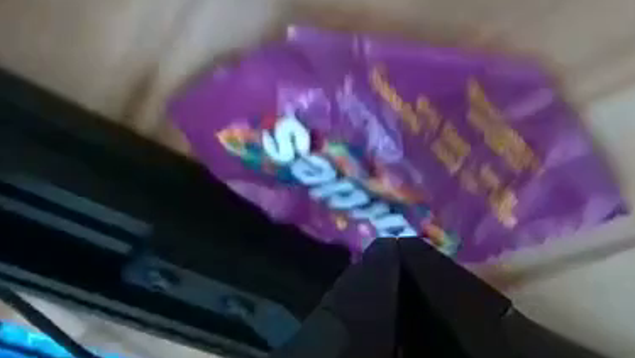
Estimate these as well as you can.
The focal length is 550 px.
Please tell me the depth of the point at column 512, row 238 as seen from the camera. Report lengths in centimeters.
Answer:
About 15.6 centimeters.
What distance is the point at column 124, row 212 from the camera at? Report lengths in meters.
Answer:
About 0.133 meters.
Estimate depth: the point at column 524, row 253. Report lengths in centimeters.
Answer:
About 16.7 centimeters.
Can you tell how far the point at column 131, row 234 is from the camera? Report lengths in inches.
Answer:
About 5.5 inches.
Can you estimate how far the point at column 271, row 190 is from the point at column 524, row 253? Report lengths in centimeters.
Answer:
About 8.1 centimeters.
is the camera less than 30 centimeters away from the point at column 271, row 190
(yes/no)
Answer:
Yes.
